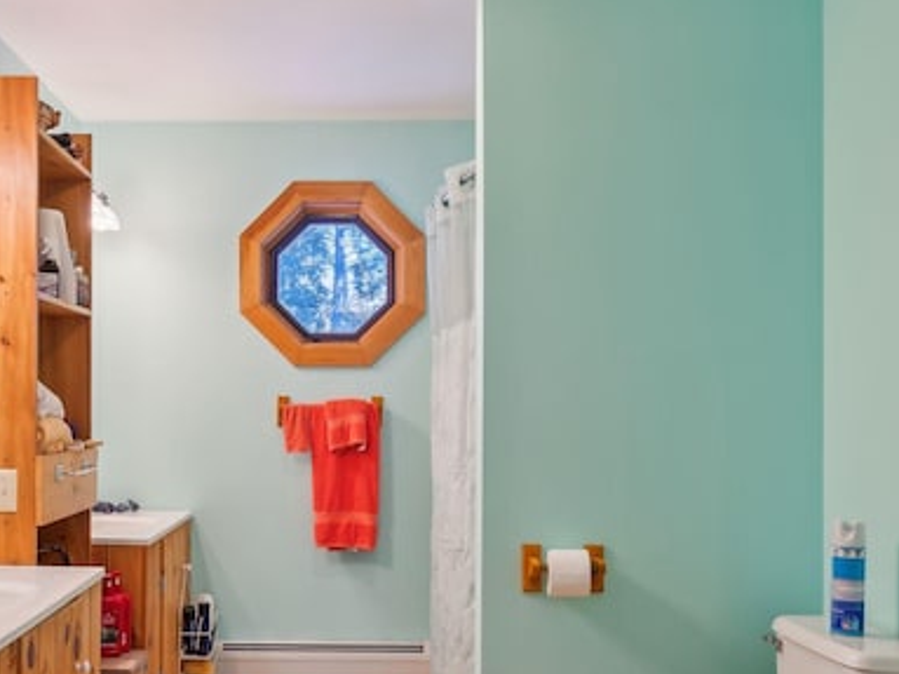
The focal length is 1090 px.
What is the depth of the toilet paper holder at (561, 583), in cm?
286.3
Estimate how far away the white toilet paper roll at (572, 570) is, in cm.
280.9
